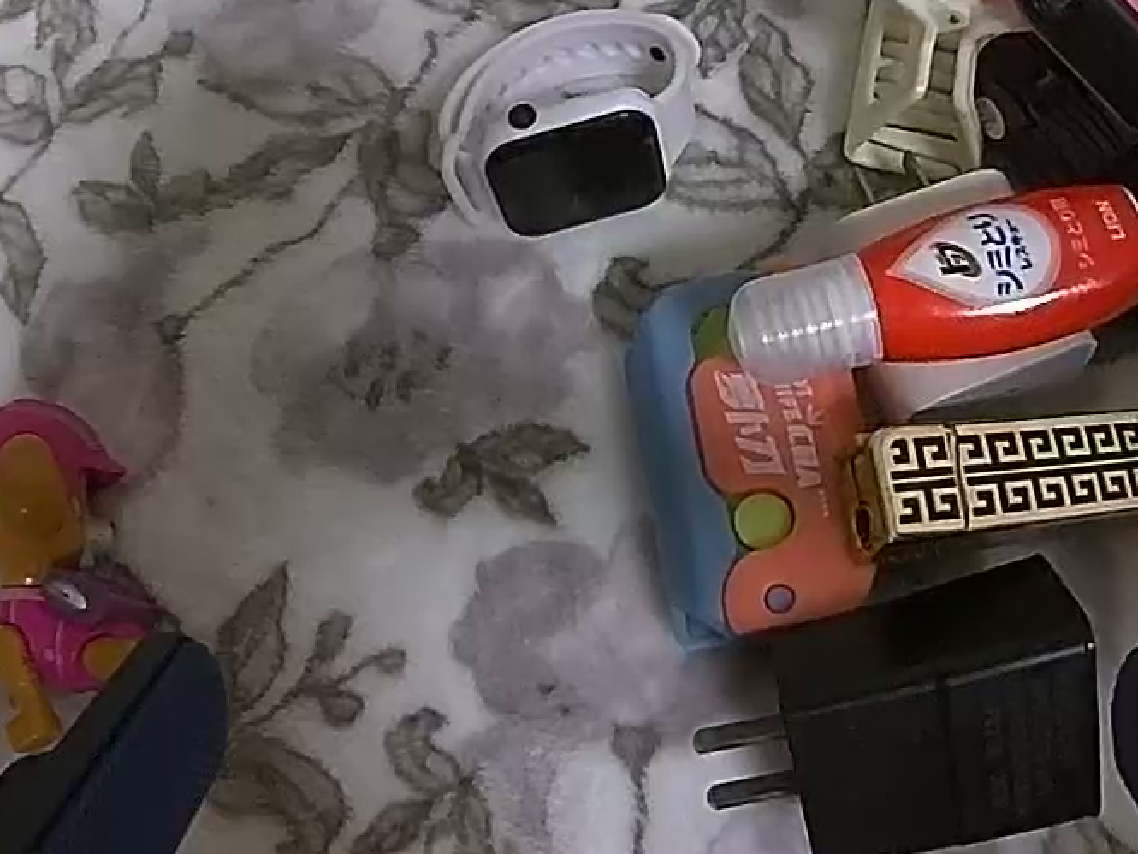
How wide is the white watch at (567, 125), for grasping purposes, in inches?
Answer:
2.3
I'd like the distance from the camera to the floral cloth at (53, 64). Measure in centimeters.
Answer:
27.2
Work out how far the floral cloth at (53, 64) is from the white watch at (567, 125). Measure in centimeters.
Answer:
18.2
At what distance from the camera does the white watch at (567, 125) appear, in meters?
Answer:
0.206
